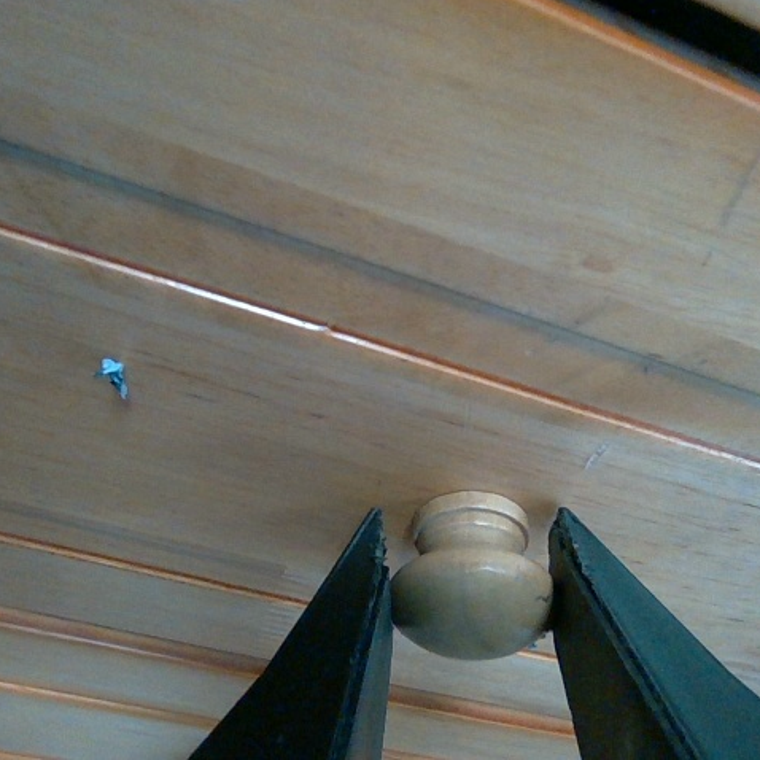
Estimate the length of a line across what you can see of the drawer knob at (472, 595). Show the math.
Actual span ~ 2.4 cm
Edge pixels: (472, 492), (472, 660)
Span in the image = 660 - 492 = 168 px
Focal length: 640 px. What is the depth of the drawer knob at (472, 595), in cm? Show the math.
Depth = focal length * actual span / span in the image = 640 * 2.4 / 168 = 9.1 cm
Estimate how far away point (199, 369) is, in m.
0.081
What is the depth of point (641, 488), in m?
0.095
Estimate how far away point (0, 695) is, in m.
0.177
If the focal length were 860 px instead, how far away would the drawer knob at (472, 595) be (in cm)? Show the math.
Depth = focal length * actual span / span in the image = 860 * 2.4 / 168 = 12.3 cm
